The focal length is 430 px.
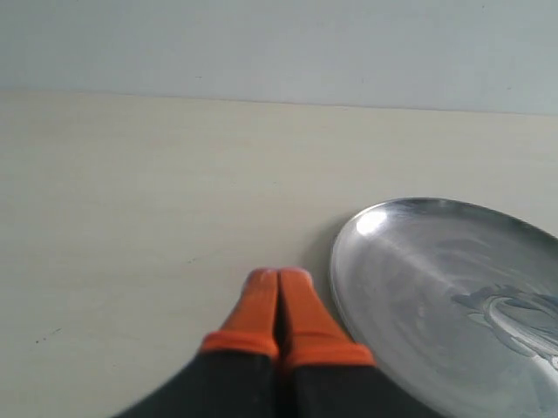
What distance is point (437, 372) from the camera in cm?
30.0

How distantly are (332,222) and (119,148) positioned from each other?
0.877 ft

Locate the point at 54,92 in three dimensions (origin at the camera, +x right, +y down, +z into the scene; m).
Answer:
(-0.319, -0.139, 0.621)

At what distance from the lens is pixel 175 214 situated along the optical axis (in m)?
0.418

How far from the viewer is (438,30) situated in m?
0.625

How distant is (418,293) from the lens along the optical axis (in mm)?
362

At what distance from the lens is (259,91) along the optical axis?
653mm

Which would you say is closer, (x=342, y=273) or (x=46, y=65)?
(x=342, y=273)

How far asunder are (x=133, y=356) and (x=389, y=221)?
26.2 cm

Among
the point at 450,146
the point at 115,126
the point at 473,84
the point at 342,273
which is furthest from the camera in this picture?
the point at 473,84

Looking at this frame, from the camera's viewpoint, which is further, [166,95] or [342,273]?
[166,95]

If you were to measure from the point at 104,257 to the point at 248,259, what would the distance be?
121 mm

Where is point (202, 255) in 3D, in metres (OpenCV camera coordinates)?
(-0.065, 0.058, 0.375)

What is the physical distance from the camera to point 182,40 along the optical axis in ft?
1.959

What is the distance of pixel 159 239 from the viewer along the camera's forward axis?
0.386 m

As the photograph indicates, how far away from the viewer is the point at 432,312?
1.133ft

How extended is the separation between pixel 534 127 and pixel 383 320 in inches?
20.36

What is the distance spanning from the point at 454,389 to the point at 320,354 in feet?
0.860

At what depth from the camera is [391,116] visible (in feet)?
2.193

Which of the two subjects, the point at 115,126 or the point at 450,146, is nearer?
the point at 115,126

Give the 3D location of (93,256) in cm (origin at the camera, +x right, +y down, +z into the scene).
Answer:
(-15.3, 5.6, 36.2)

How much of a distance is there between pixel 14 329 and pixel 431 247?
349 mm

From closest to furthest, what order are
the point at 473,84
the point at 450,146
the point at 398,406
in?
1. the point at 398,406
2. the point at 450,146
3. the point at 473,84
